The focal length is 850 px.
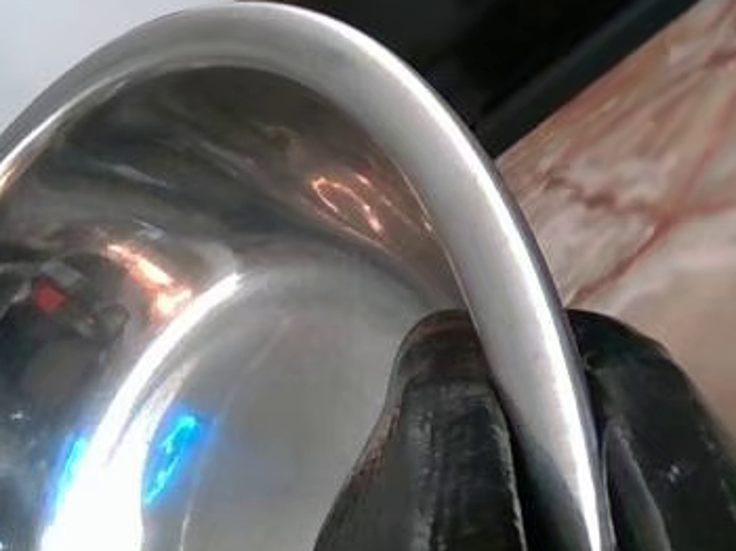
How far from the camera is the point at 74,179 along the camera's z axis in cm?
15.7

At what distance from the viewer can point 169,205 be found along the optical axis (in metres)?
0.157

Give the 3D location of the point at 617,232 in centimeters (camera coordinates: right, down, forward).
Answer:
(14.3, -2.5, 47.6)

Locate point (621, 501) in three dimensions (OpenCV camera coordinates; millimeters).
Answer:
(19, 17, 62)

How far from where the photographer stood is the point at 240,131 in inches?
5.22

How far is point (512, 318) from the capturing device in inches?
2.86

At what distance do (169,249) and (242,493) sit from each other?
4.8 cm

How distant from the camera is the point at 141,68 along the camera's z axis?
0.131m

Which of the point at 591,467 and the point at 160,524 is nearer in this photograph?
the point at 591,467

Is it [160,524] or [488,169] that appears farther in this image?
[160,524]

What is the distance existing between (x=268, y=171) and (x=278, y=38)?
3.4 centimetres

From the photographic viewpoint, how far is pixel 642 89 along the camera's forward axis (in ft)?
2.086

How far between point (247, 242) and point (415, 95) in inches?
2.86

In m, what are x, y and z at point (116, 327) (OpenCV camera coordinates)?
(-0.050, 0.010, 0.174)

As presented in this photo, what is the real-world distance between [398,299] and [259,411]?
3.9 centimetres

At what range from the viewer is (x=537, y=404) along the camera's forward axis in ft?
0.224

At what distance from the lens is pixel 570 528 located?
6.3cm

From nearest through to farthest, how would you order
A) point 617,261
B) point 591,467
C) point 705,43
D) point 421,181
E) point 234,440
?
point 591,467 < point 421,181 < point 234,440 < point 617,261 < point 705,43

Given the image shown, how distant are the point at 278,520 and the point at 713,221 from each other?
31.9cm

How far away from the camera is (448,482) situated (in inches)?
2.42

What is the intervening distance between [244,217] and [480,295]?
0.082 m

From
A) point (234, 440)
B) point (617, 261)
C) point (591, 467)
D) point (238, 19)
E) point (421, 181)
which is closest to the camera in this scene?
point (591, 467)

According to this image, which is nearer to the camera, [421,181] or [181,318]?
[421,181]
